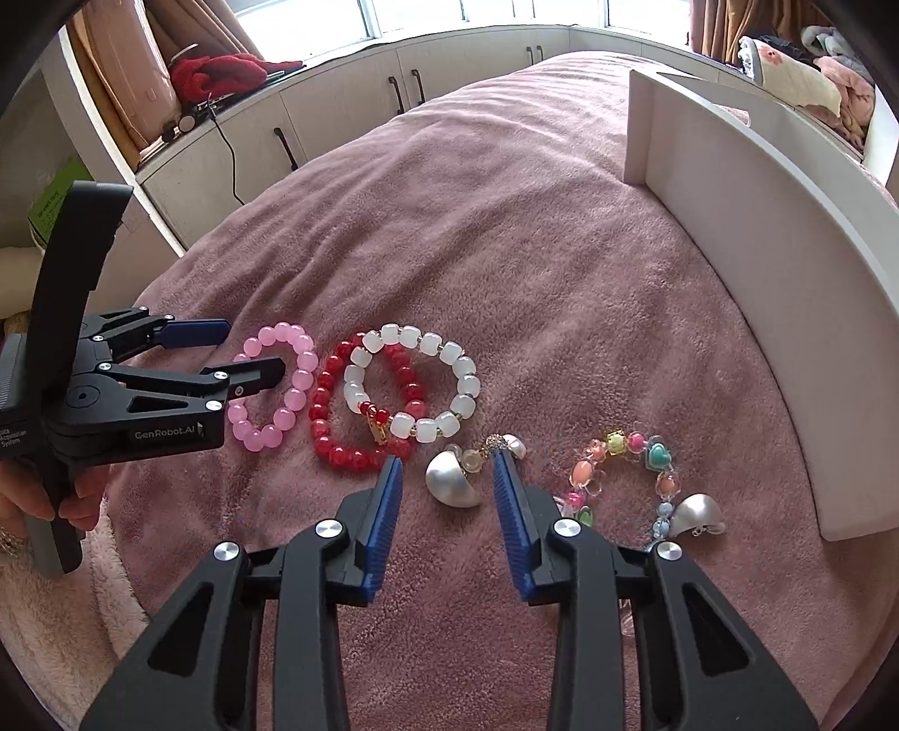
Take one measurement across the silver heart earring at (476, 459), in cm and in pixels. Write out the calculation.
Physical size ≈ 3.6 cm
Opposite edges: (438, 500), (499, 435)
Size in pixels = √((499 − 438)² + (500 − 435)²) = 89 px
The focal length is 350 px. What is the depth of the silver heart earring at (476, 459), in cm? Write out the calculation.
Depth = focal length × physical size ÷ size in pixels = 350 × 3.6 ÷ 89 = 14.2 cm
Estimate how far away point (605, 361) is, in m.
0.145
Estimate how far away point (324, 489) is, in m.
0.141
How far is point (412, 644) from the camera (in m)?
0.102
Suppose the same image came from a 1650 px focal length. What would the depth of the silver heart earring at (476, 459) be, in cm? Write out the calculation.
Depth = focal length × physical size ÷ size in pixels = 1650 × 3.6 ÷ 89 = 66.7 cm
